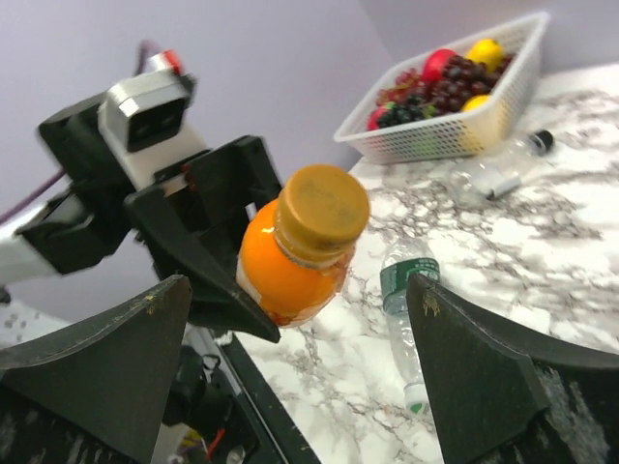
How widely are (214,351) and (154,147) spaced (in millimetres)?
518

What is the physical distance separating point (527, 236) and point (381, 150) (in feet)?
1.132

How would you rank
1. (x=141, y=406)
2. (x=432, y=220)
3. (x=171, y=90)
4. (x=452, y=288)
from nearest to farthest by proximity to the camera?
(x=141, y=406)
(x=171, y=90)
(x=452, y=288)
(x=432, y=220)

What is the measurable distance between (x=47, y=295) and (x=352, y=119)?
0.670 meters

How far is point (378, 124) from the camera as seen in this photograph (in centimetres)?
67.7

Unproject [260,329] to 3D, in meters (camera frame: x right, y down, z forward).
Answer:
(-0.031, 0.058, 0.232)

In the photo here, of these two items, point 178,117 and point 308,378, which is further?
point 308,378

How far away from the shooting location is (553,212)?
1.500 ft

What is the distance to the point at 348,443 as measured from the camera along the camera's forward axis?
416 mm

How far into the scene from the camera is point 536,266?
423 millimetres

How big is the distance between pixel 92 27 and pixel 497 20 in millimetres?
695

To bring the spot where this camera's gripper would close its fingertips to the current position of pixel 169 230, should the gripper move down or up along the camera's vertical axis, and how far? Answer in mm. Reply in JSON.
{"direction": "up", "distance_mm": 22}

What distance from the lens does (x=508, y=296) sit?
0.419 metres

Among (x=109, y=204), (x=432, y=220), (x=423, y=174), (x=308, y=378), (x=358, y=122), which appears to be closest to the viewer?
(x=109, y=204)

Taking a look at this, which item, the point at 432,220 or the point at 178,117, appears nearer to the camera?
the point at 178,117

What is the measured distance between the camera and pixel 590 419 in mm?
55

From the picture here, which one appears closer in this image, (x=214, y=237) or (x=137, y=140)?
(x=137, y=140)

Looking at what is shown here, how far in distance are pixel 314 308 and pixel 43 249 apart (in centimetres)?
26.5

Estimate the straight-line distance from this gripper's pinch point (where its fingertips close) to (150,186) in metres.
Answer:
0.134

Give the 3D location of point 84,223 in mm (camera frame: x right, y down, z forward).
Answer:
(-190, -9, 314)

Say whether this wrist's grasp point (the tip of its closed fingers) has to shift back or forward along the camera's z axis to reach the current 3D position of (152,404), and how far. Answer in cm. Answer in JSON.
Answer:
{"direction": "back", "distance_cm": 3.5}

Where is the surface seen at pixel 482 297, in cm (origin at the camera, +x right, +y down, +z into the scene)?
(19.7, 7.3, 43.9)

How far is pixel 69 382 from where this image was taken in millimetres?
75

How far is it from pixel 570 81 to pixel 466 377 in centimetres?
70.1

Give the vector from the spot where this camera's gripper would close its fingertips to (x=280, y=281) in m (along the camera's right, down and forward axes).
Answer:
(-0.009, 0.004, 0.039)

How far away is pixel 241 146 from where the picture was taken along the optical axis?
271 mm

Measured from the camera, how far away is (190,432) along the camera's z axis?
593mm
